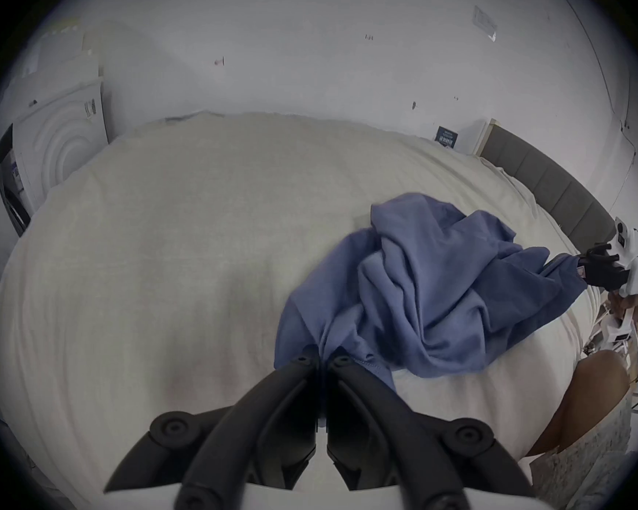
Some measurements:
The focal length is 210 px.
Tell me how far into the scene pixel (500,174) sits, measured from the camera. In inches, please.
30.7 inches
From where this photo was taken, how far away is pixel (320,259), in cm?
22.1 centimeters
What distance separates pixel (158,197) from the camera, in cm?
25.2 centimeters
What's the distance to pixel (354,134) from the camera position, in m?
0.619 meters
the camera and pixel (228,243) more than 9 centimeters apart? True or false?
True
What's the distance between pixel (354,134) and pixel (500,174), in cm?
87.4 centimeters
